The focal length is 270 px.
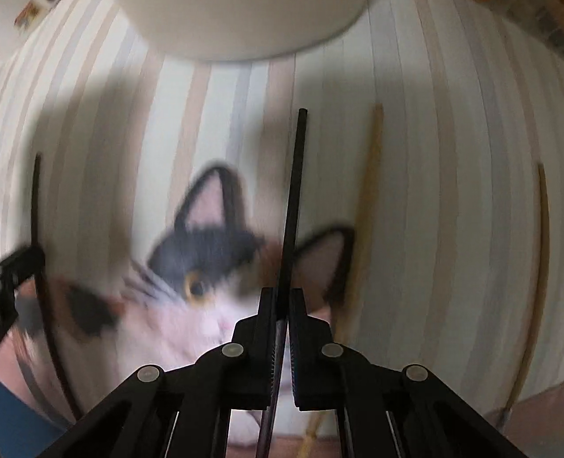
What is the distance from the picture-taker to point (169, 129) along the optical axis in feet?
0.422

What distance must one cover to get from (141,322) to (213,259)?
0.184 feet

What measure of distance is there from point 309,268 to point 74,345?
0.534ft

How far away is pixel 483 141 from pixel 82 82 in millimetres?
261

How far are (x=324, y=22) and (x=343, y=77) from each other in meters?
0.033

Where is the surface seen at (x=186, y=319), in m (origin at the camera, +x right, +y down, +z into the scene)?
(-0.048, 0.045, 0.126)

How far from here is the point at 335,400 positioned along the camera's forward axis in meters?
0.060

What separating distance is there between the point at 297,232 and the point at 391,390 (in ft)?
0.260

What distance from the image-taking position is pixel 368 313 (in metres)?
0.121

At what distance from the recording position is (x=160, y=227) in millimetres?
128

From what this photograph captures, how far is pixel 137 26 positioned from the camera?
13.2 cm

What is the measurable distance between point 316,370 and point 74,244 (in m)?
0.154

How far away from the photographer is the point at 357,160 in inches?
4.80

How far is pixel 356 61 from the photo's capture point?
122mm

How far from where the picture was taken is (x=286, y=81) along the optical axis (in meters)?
0.125

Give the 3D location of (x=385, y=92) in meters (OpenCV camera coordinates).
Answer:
(0.053, -0.070, 0.121)

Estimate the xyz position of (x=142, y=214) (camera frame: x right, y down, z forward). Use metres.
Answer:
(-0.072, -0.007, 0.129)

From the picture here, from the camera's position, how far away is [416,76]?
120 mm
